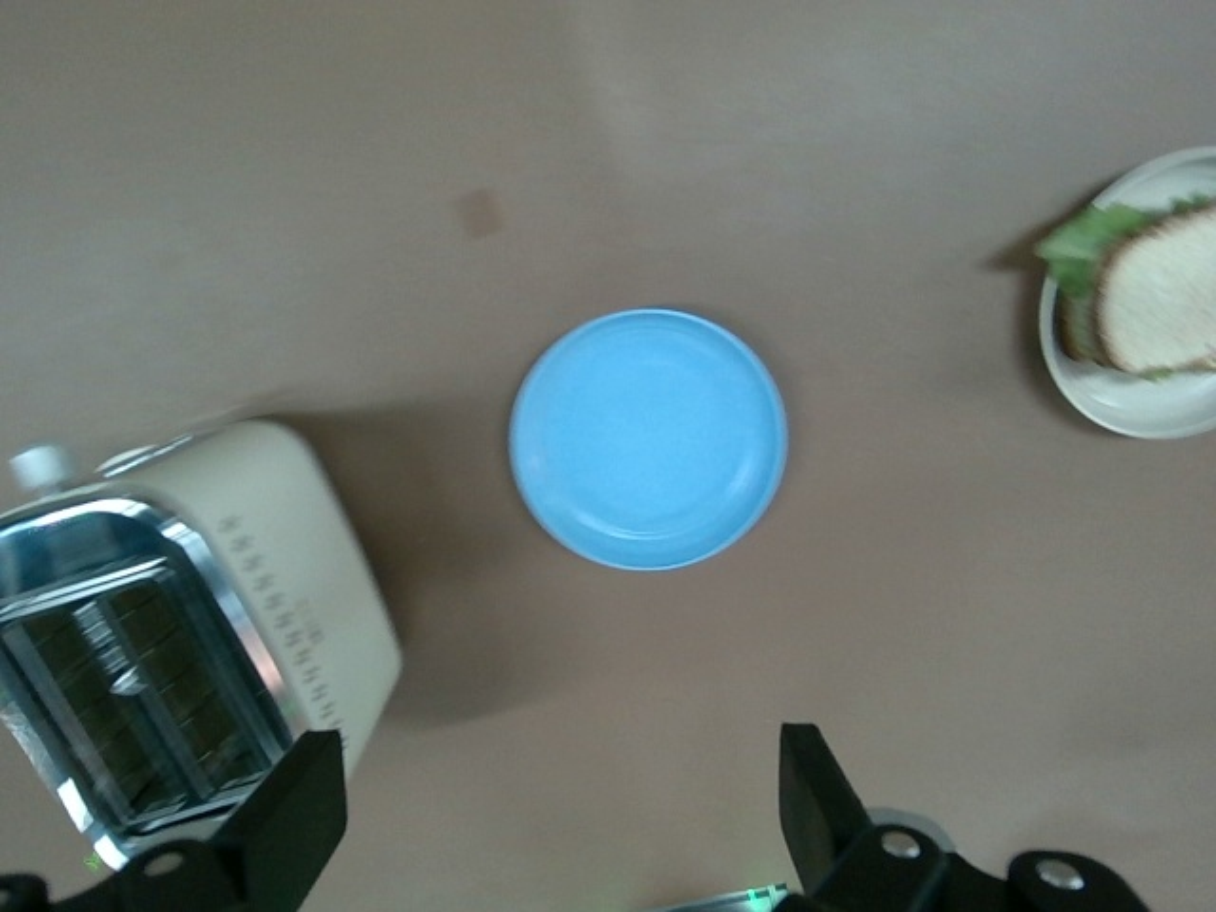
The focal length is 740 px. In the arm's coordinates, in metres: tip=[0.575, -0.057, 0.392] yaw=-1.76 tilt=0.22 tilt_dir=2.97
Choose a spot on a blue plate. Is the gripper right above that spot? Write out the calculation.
Blue plate: pixel (648, 422)
Spot straight below the gripper: (596, 384)
Offset right in the picture ≈ 0.038 m
Offset up in the picture ≈ -0.030 m
Picture right, in the arm's axes = (cos(yaw), sin(yaw)) = (cos(-1.76), sin(-1.76)) = (-0.188, -0.982)
Picture up, in the arm's axes = (-sin(yaw), cos(yaw)) = (0.982, -0.188)
Move = offset right * picture right + offset up * picture up = 0.038 * (-0.188, -0.982) + (-0.030) * (0.982, -0.188) = (-0.037, -0.032) m
New position = tip + move = (0.575, -0.057) + (-0.037, -0.032) = (0.538, -0.089) m
Length of the move = sqrt((-0.037)^2 + (-0.032)^2) = 0.049 m
Lined up (within 0.02 m)? 0.049 >= 0.02, so no
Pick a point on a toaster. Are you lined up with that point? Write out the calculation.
Toaster: pixel (196, 618)
Spot straight below the gripper: (596, 384)
Offset right in the picture ≈ -0.222 m
Offset up in the picture ≈ -0.091 m
Picture right, in the arm's axes = (cos(yaw), sin(yaw)) = (cos(-1.76), sin(-1.76)) = (-0.188, -0.982)
Picture up, in the arm's axes = (-sin(yaw), cos(yaw)) = (0.982, -0.188)
Move = offset right * picture right + offset up * picture up = -0.222 * (-0.188, -0.982) + (-0.091) * (0.982, -0.188) = (-0.048, 0.235) m
New position = tip + move = (0.575, -0.057) + (-0.048, 0.235) = (0.527, 0.178) m
Length of the move = sqrt((-0.048)^2 + 0.235^2) = 0.240 m
Lined up (within 0.02 m)? 0.240 >= 0.02, so no
